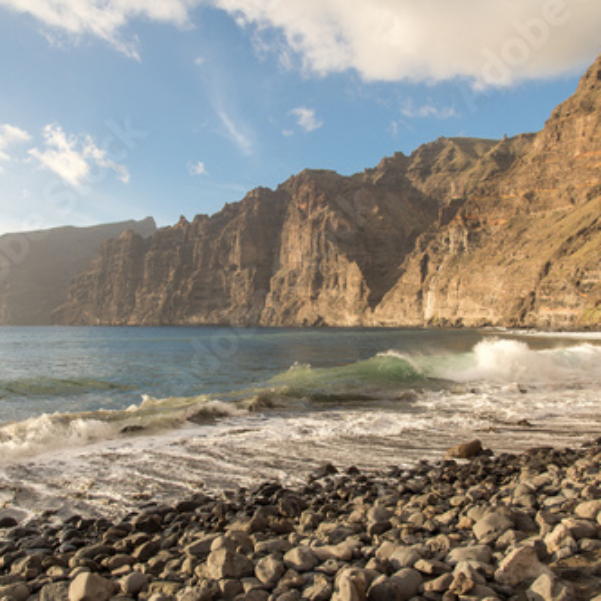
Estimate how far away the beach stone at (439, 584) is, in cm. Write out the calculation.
Edges: (423, 591), (453, 578)
Physical size ≈ 28.2 cm
Apparent size = √((453 − 423)² + (591 − 578)²) = 33 px
Focal length ≈ 440 px
Distance from the camera = focal length × physical size / apparent size = 440 × 28.2 / 33 = 376.0 cm
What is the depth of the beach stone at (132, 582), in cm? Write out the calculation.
Edges: (120, 590), (149, 576)
Physical size ≈ 32.9 cm
Apparent size = √((149 − 120)² + (590 − 576)²) = 32 px
Distance from the camera = focal length × physical size / apparent size = 440 × 32.9 / 32 = 452.4 cm
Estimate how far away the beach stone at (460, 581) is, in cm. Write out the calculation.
Edges: (449, 585), (476, 585)
Physical size ≈ 23.0 cm
Apparent size = 476 − 449 = 27 px
Distance from the camera = focal length × physical size / apparent size = 440 × 23.0 / 27 = 374.8 cm
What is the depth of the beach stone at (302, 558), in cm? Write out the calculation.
Edges: (283, 558), (317, 558)
Physical size ≈ 36.5 cm
Apparent size = 317 − 283 = 34 px
Distance from the camera = focal length × physical size / apparent size = 440 × 36.5 / 34 = 472.4 cm
